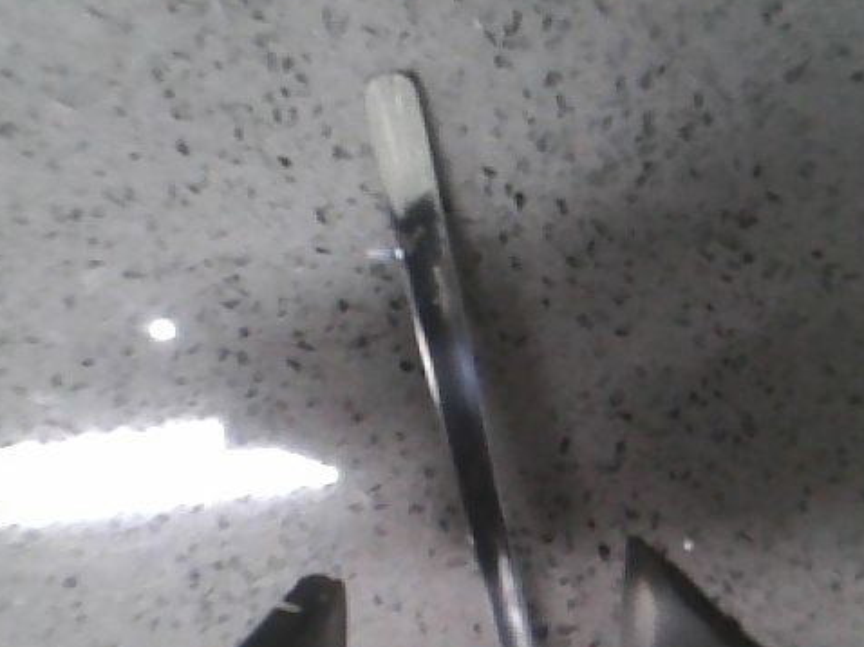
fingertips to the slim shiny utensil handle at [400, 141] (centimeters):
7.7
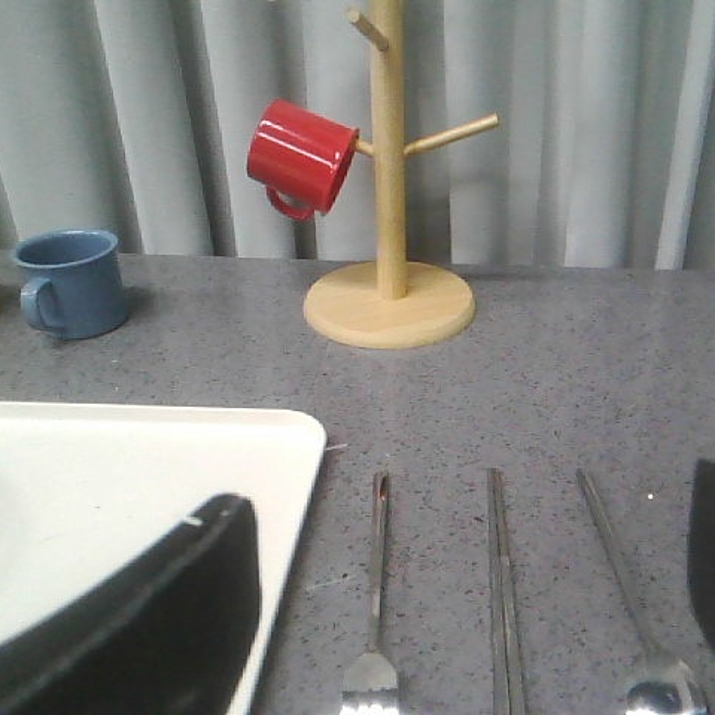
fingertips to the fork at [371, 684] (centimeters):
23.2
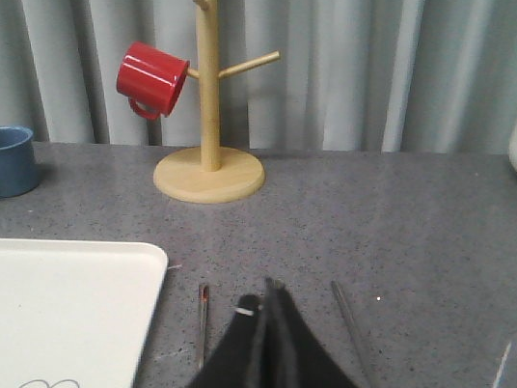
fingertips to the tray at [52, 316] (centimeters):
35.1
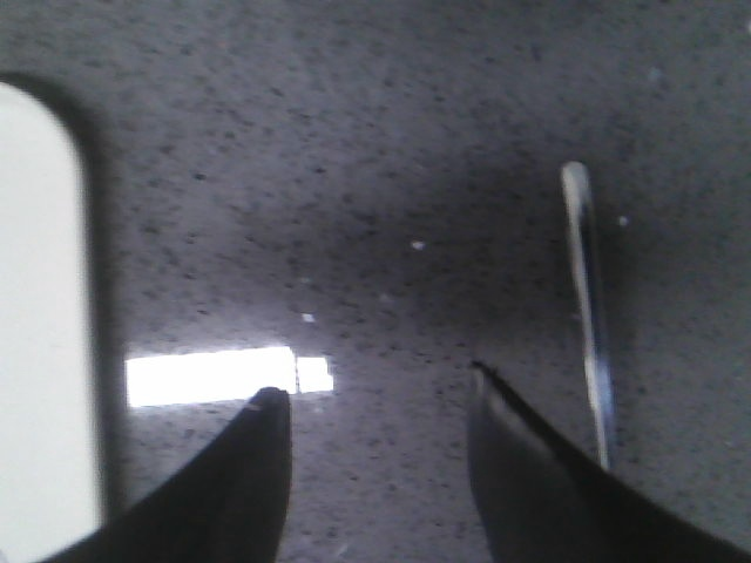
fingertips to the slim shiny utensil handle at [577, 192] (centimeters):
12.2
